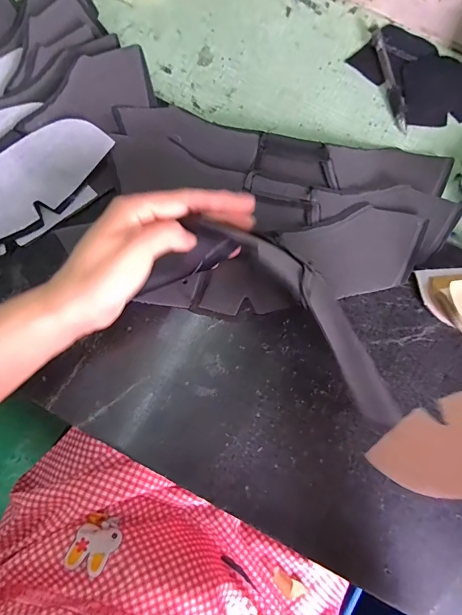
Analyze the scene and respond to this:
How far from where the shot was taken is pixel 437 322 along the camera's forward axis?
1.107ft

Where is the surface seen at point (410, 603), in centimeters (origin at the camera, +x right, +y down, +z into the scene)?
(13.8, 22.8, 29.4)

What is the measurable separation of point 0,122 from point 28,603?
42.8 cm

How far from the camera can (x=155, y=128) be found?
14.02 inches

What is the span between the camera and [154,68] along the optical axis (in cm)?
40.5

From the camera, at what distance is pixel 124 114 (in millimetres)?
353

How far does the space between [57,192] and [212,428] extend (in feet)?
0.804

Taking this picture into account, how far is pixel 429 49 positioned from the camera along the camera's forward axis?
16.73 inches

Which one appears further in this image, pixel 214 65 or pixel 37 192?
pixel 214 65

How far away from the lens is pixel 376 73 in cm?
41.8

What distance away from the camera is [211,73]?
1.357 ft

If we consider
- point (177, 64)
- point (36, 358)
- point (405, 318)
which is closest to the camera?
point (36, 358)

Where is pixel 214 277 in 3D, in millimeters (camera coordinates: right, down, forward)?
(-15, -26, 330)

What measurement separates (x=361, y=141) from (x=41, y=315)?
35.2cm

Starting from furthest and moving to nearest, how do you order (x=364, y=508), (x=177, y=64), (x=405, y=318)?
(x=177, y=64) > (x=405, y=318) > (x=364, y=508)

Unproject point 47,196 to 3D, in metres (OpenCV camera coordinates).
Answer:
(-0.161, -0.097, 0.335)

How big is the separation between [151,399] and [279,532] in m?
0.146

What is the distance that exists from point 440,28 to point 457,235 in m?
0.234

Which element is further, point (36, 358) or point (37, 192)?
point (37, 192)

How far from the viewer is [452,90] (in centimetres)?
41.5

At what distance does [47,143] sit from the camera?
1.077ft

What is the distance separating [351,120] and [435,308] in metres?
0.220
